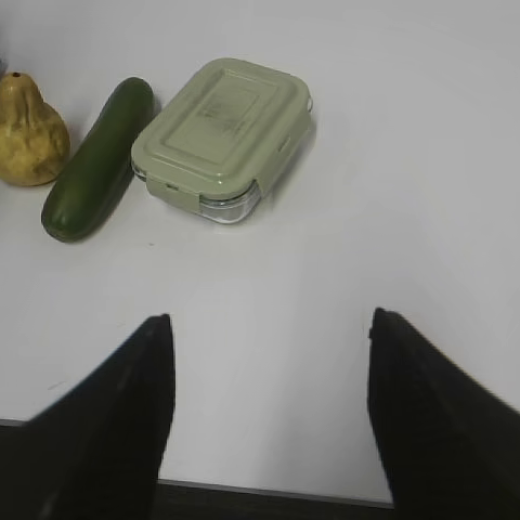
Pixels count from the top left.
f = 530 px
(1) How far would my fingertips travel in a straight line to get to the pear? Measure in centimeters.
Solution: 36.5 centimeters
